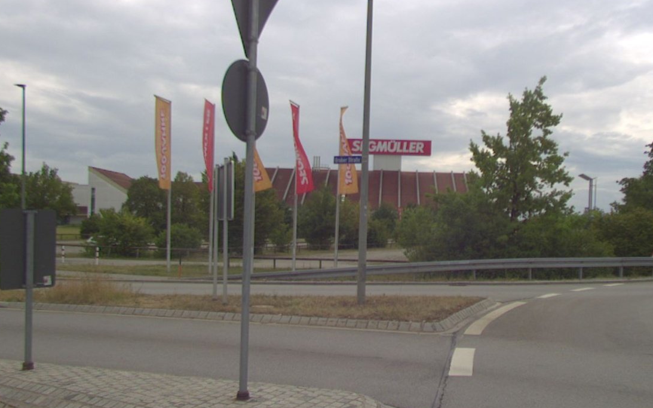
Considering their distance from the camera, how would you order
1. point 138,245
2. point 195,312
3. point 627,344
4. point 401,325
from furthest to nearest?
point 138,245 > point 195,312 > point 401,325 > point 627,344

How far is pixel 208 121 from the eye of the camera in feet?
93.0

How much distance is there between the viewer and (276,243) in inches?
2562

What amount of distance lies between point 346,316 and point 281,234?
55.9 m

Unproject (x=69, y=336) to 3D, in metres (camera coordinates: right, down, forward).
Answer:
(-3.88, 1.95, 9.23)

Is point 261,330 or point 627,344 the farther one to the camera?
point 261,330

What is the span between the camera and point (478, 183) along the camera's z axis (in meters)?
29.8

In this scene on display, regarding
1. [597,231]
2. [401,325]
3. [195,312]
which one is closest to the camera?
[401,325]

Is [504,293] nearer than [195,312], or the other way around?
[195,312]

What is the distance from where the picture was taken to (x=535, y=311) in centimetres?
1156

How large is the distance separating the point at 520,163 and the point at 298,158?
1117 cm

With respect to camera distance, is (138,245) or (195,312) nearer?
(195,312)

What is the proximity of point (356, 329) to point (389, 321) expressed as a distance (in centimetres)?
54

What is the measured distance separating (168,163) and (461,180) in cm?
1564

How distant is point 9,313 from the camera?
39.0ft

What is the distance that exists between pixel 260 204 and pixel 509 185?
28.0 m

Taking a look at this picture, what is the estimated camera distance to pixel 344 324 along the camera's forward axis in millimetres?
9474

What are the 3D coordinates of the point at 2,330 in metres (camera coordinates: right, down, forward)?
(-5.20, 1.99, 9.87)

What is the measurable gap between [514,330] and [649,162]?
35730 millimetres

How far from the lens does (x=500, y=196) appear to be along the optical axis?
2910cm

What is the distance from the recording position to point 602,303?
42.9 ft

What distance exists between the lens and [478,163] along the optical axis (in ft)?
97.3

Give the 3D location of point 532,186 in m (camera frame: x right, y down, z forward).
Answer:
(10.66, -0.89, 30.22)
